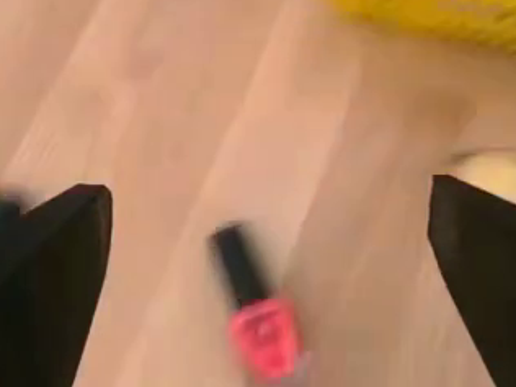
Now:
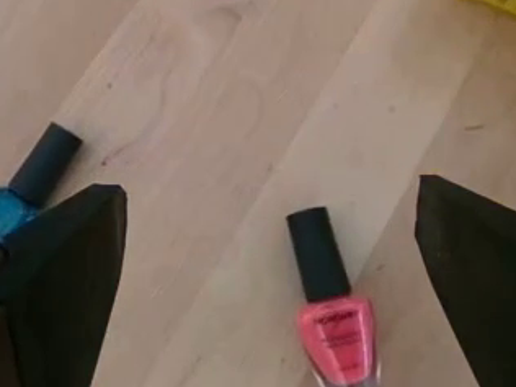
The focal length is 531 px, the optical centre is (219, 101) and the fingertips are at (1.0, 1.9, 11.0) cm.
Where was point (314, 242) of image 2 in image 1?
[234, 255]
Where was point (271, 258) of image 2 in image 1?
[201, 279]
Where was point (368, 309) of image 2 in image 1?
[289, 308]
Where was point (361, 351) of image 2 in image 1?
[286, 346]
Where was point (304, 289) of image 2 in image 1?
[234, 298]
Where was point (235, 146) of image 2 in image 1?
[161, 181]
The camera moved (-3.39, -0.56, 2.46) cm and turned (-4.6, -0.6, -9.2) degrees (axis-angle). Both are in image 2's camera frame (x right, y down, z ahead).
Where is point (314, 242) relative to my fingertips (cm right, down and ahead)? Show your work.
Same point in image 1: (234, 255)
Lens distortion: small
Corrected for the turn = (234, 255) rotated by (4.6, 0.6, 9.2) degrees = (218, 211)
Parallax in x = 218 − 314 = -96 px
Pixels from centre = 218 − 219 = -1 px
Depth = (focal length × move right − pixels from centre × move ahead) / parallax = (531 × (-3.39) − (-1) × 2.46) / (-96) = (-1800.09 − (-2.46)) / (-96) = -1797.63 / (-96) = 18.7 cm
Right of the camera = (x − centre x) × depth / focal length = (314 − 219) × 18.7 / 531 = 3.3 cm
Down from the camera = (y − centre y) × depth / focal length = (242 − 101) × 18.7 / 531 = 5.0 cm
From the fingertips = (right, down, depth) − fingertips = (3.3, 5.0, 18.7) − (1.0, 1.9, 11.0) = (2.3, 3.1, 7.7) cm
Between the fingers? no
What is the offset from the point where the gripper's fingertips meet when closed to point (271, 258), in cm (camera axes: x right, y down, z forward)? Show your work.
Same point in image 1: (201, 279)
Lens distortion: small
Corrected for the turn = (201, 279) rotated by (4.6, 0.6, 9.2) degrees = (183, 228)
Parallax in x = 183 − 271 = -88 px
Pixels from centre = 183 − 219 = -36 px
Depth = (focal length × move right − pixels from centre × move ahead) / parallax = (531 × (-3.39) − (-36) × 2.46) / (-88) = (-1800.09 − (-88.56)) / (-88) = -1711.53 / (-88) = 19.4 cm
Right of the camera = (x − centre x) × depth / focal length = (271 − 219) × 19.4 / 531 = 1.9 cm
Down from the camera = (y − centre y) × depth / focal length = (258 − 101) × 19.4 / 531 = 5.7 cm
From the fingertips = (right, down, depth) − fingertips = (1.9, 5.7, 19.4) − (1.0, 1.9, 11.0) = (0.9, 3.8, 8.4) cm
Between the fingers? no
